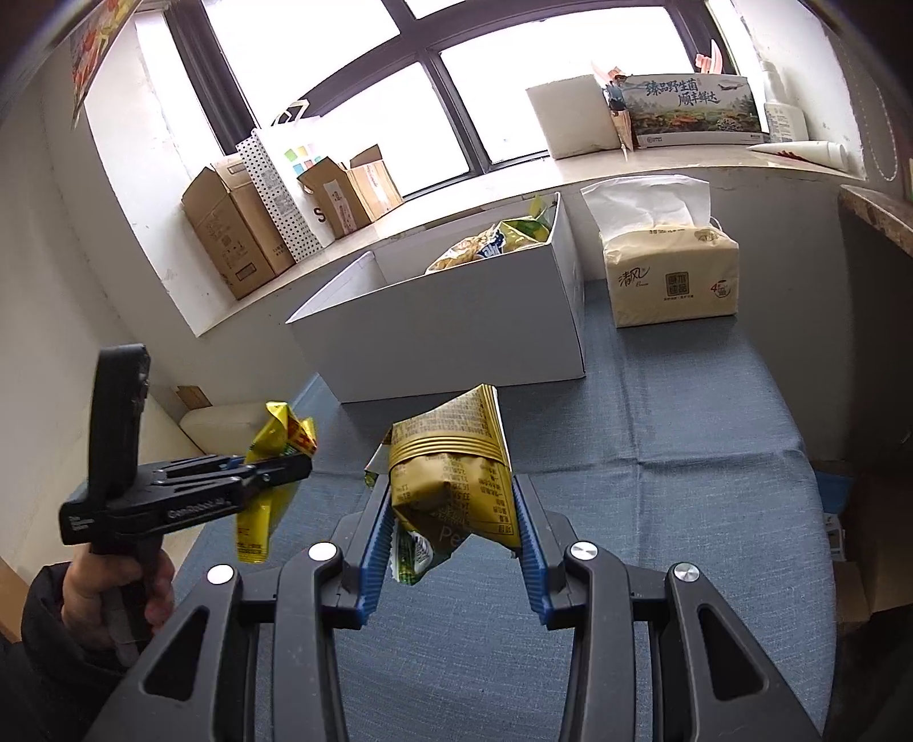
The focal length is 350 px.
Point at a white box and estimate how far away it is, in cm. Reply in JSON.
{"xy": [385, 331], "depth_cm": 31.5}
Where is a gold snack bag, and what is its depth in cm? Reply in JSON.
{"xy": [267, 503], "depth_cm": 18.8}
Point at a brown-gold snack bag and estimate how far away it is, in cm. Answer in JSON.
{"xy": [451, 490], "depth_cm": 9.7}
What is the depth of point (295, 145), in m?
0.713
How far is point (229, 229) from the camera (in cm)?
73.6
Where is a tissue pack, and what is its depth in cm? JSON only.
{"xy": [670, 263], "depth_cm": 24.9}
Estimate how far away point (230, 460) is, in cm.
22.2
